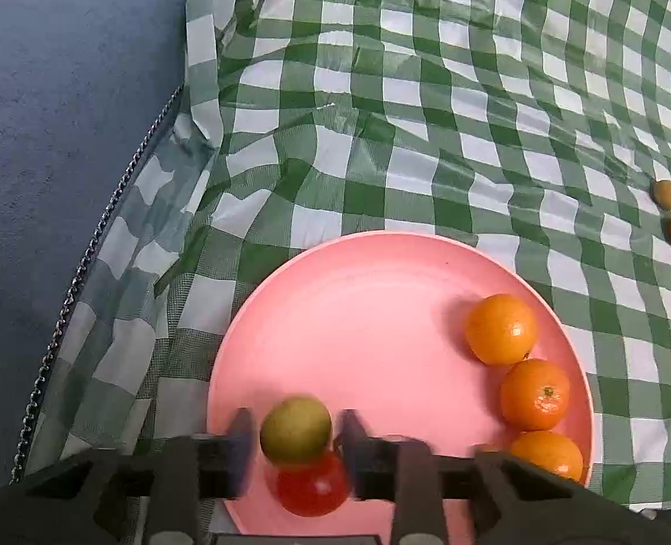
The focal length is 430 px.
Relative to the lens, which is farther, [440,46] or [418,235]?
[440,46]

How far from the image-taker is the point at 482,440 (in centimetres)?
19.9

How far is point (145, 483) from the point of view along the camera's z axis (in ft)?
0.26

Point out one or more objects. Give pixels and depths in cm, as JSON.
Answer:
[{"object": "pink plate", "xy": [366, 300], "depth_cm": 22.9}, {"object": "red tomato", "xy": [309, 485], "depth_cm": 15.9}, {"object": "green fruit", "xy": [297, 427], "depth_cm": 12.6}]

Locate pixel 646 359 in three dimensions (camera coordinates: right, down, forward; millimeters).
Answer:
(227, 55, 243)

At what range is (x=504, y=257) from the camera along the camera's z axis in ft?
0.89

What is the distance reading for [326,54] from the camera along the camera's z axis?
35.1 centimetres

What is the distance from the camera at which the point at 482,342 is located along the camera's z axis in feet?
0.69

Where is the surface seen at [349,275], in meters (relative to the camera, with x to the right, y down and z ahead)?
(0.008, 0.001, 0.230)

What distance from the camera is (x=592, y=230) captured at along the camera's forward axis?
300 mm

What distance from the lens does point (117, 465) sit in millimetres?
76

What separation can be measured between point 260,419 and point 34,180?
14.9cm

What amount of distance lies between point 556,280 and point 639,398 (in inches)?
4.09

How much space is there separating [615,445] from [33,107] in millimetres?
360

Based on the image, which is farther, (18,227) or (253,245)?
(253,245)

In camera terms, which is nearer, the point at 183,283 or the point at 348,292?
the point at 183,283

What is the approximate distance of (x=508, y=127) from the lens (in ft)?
1.13

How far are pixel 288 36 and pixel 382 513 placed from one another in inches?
15.53
